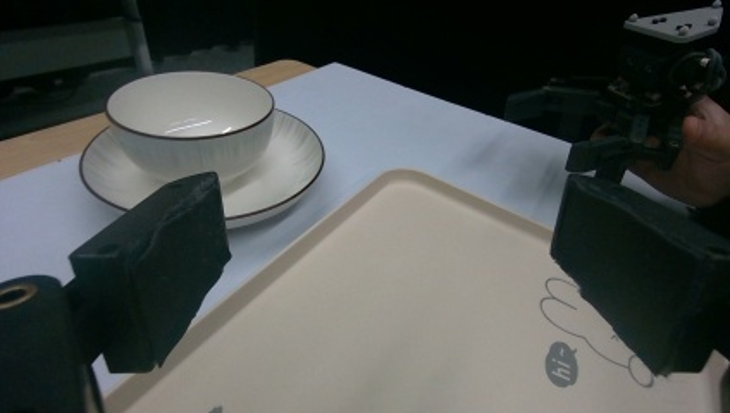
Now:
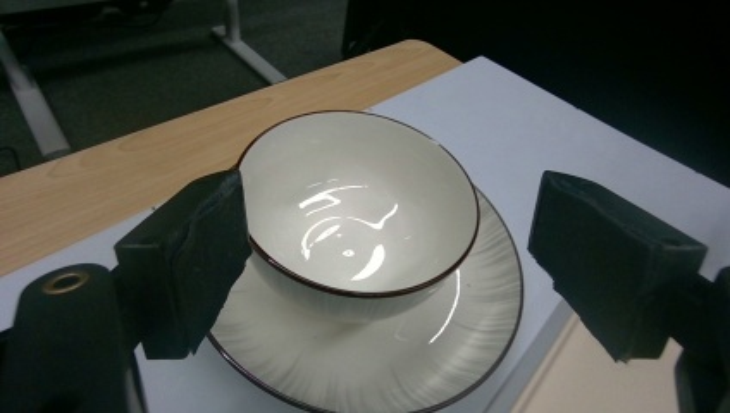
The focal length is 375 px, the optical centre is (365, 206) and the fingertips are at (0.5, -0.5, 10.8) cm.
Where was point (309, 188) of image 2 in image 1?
[170, 125]
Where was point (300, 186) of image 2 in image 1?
[163, 124]
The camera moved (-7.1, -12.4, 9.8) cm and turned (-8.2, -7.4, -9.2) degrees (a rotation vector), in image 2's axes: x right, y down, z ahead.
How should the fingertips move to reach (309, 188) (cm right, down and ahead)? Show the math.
Match in image 1: (170, 125)
Lens distortion: small
Without the rotation = (170, 125) rotated by (8.2, 7.4, 9.2) degrees = (240, 46)
Shift in y = 46 − 188 = -142 px
Pixels from centre = 46 − 206 = -160 px
Depth = (focal length × move down − pixels from centre × move ahead) ÷ shift = (375 × (-12.4) − (-160) × 9.8) ÷ (-142) = (-4650 − (-1568)) ÷ (-142) = -3082 ÷ (-142) = 21.7 cm
Right of the camera = (x − centre x) × depth ÷ focal length = (309 − 365) × 21.7 ÷ 375 = -3.2 cm
Down from the camera = (y − centre y) × depth ÷ focal length = (188 − 206) × 21.7 ÷ 375 = -1.0 cm
From the fingertips = (right, down, depth) − fingertips = (-3.2, -1.0, 21.7) − (0.5, -0.5, 10.8) = (-3.7, -0.5, 10.9) cm
Is that point where the fingertips would close? no
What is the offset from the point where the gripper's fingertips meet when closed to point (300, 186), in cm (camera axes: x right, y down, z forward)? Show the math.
Match in image 1: (163, 124)
Lens distortion: small
Without the rotation = (163, 124) rotated by (8.2, 7.4, 9.2) degrees = (233, 44)
Shift in y = 44 − 186 = -142 px
Pixels from centre = 44 − 206 = -162 px
Depth = (focal length × move down − pixels from centre × move ahead) ÷ shift = (375 × (-12.4) − (-162) × 9.8) ÷ (-142) = (-4650 − (-1587.6)) ÷ (-142) = -3062.4 ÷ (-142) = 21.6 cm
Right of the camera = (x − centre x) × depth ÷ focal length = (300 − 365) × 21.6 ÷ 375 = -3.7 cm
Down from the camera = (y − centre y) × depth ÷ focal length = (186 − 206) × 21.6 ÷ 375 = -1.2 cm
From the fingertips = (right, down, depth) − fingertips = (-3.7, -1.2, 21.6) − (0.5, -0.5, 10.8) = (-4.2, -0.7, 10.8) cm
Is that point where the fingertips would close? no
